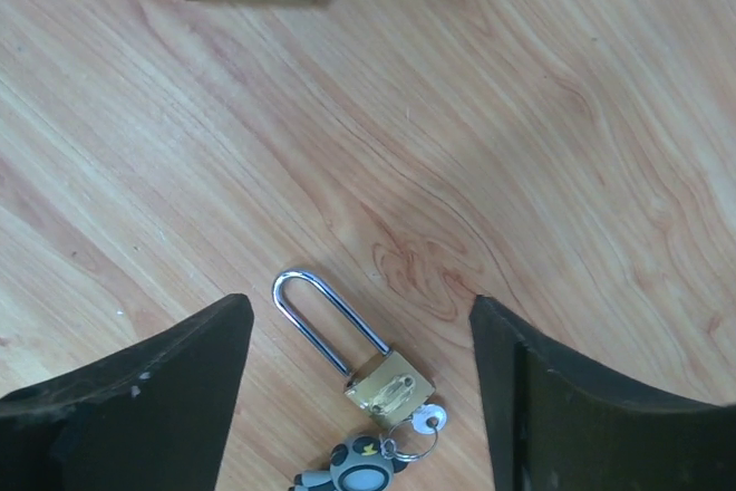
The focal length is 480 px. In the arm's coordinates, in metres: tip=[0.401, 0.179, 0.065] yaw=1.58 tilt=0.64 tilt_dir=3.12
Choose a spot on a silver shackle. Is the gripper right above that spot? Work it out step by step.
Silver shackle: at (293, 273)
Going straight down, the gripper lands at: (357, 267)
Offset right in the image ≈ -0.026 m
Offset up in the image ≈ -0.002 m
Image right, in the arm's axes = (cos(yaw), sin(yaw)) = (cos(1.58), sin(1.58)) = (-0.009, 1.000)
Image up, in the arm's axes = (-sin(yaw), cos(yaw)) = (-1.000, -0.009)
Move = offset right · image right + offset up · image up = -0.026 · (-0.009, 1.000) + (-0.002) · (-1.000, -0.009) = (0.002, -0.026) m
Target = tip + move = (0.401, 0.179) + (0.002, -0.026) = (0.403, 0.153) m
Distance to move = √(0.002² + (-0.026)²) = 0.026 m
Lined up (within 0.02 m)? 0.026 ≥ 0.02, so no
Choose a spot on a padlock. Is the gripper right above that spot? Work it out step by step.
Padlock: at (389, 388)
Going straight down, the gripper lands at: (357, 267)
Offset right in the image ≈ 0.013 m
Offset up in the image ≈ -0.049 m
Image right, in the arm's axes = (cos(yaw), sin(yaw)) = (cos(1.58), sin(1.58)) = (-0.009, 1.000)
Image up, in the arm's axes = (-sin(yaw), cos(yaw)) = (-1.000, -0.009)
Move = offset right · image right + offset up · image up = 0.013 · (-0.009, 1.000) + (-0.049) · (-1.000, -0.009) = (0.049, 0.013) m
Target = tip + move = (0.401, 0.179) + (0.049, 0.013) = (0.450, 0.192) m
Distance to move = √(0.049² + 0.013²) = 0.051 m
Lined up (within 0.02 m)? 0.051 ≥ 0.02, so no
